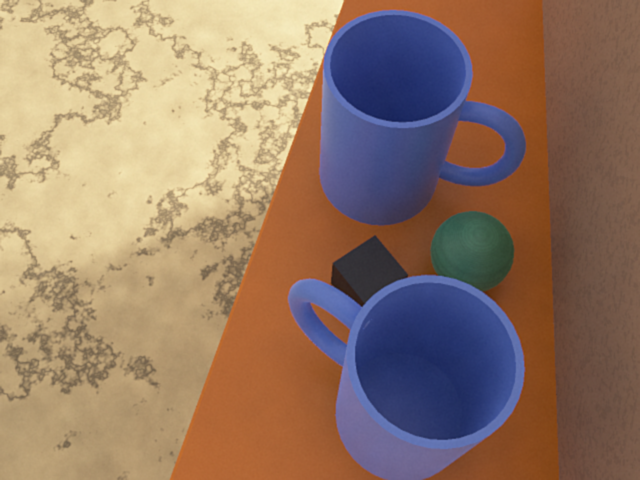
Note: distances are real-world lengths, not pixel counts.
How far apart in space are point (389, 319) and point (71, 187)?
1192mm

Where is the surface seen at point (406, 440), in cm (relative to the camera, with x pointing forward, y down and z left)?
(23.8, 7.0, -3.0)

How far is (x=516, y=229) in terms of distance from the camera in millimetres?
387

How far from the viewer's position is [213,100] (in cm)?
145.6

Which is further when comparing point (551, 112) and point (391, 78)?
point (551, 112)

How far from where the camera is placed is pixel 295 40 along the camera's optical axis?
5.027 ft

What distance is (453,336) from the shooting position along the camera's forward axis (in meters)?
0.305

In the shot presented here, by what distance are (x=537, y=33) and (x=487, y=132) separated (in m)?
0.089

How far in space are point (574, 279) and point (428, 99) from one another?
0.122 m

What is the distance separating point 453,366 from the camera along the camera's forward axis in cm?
32.9

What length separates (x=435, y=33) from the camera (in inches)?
13.04

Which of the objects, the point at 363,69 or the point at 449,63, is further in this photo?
the point at 363,69

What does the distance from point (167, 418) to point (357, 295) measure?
0.914 m

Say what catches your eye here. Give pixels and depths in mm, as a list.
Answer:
- mug (400, 87): 377 mm

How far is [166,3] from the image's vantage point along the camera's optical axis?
1.572m

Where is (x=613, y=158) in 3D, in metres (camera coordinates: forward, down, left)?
(0.306, -0.037, -0.132)

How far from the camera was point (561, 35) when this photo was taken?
40.9 cm

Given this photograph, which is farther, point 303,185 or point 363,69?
point 303,185
